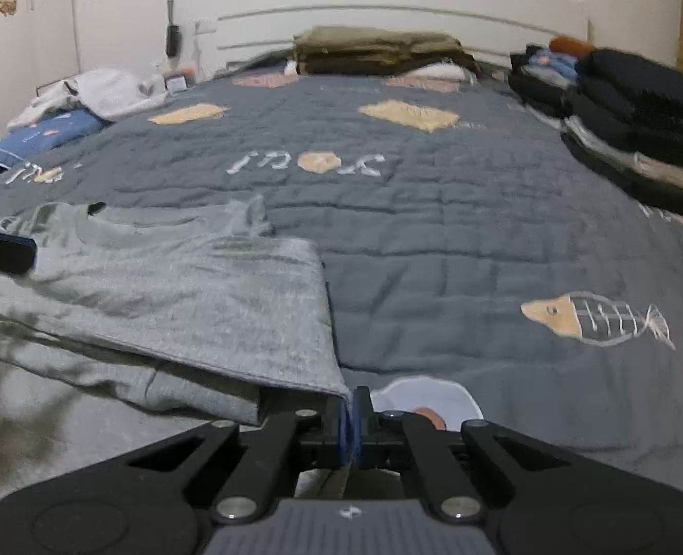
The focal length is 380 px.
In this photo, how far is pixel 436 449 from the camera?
74 millimetres

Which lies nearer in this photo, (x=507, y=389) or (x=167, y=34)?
(x=507, y=389)

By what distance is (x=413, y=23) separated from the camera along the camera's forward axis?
1.397 meters

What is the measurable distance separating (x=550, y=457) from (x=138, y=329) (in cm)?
20.7

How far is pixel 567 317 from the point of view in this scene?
24.5cm

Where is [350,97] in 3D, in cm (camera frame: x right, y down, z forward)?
(2.2, -47.4, 92.8)

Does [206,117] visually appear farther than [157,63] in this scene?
No

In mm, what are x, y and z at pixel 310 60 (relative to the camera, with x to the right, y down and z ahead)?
(-122, -836, 1298)

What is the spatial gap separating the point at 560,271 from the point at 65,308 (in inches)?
15.45

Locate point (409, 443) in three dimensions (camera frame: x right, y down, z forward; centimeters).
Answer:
(1.5, 3.7, 7.9)

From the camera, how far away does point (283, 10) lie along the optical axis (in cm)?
145.9

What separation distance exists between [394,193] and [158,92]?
1255 mm

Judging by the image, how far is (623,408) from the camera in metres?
0.174

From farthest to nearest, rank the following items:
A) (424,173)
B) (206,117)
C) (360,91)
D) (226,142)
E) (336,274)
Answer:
(360,91), (206,117), (226,142), (424,173), (336,274)

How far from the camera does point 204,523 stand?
49mm

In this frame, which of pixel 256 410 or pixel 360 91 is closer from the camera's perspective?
pixel 256 410

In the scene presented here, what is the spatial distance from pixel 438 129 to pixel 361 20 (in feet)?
3.777

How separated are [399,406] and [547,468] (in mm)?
136

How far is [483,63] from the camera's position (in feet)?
4.565

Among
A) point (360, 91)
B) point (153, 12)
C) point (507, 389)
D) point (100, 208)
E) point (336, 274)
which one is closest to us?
point (507, 389)

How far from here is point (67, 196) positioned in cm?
45.6

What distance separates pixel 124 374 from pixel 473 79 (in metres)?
1.505

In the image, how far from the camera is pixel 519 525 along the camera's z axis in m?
0.046
